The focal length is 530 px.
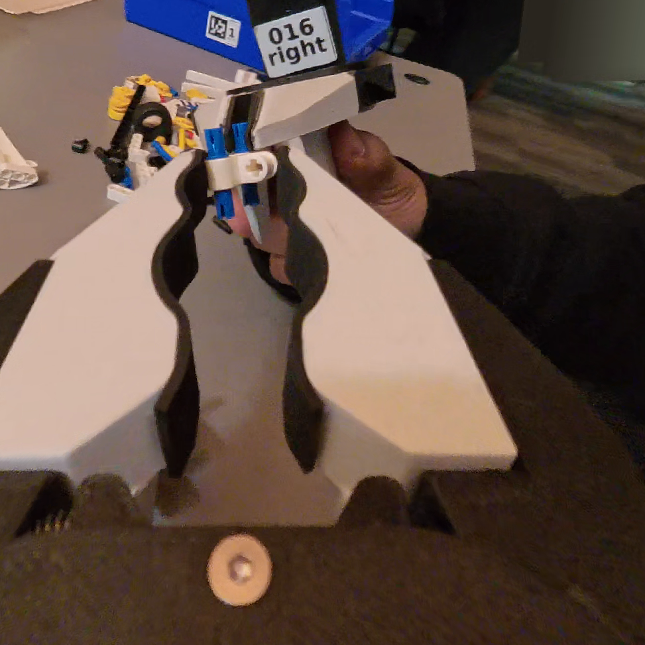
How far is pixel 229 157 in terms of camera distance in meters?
0.133

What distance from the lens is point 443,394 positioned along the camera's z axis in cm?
7.8

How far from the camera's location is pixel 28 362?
2.88 inches

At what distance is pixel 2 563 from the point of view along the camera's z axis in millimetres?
53

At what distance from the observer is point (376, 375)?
79mm

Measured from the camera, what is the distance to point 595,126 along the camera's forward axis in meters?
3.084

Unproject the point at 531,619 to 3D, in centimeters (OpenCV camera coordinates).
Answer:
(1.7, 2.5, 5.7)

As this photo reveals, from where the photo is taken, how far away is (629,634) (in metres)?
0.061

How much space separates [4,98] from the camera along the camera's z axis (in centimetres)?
37.2

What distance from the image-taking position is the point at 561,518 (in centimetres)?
6.8

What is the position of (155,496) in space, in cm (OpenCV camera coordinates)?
(-6.5, 6.3, 21.5)

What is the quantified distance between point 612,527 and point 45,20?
64.9 centimetres

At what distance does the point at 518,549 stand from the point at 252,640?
2.9 cm

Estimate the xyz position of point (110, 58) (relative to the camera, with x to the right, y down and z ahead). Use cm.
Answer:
(-21.4, -26.5, 47.4)
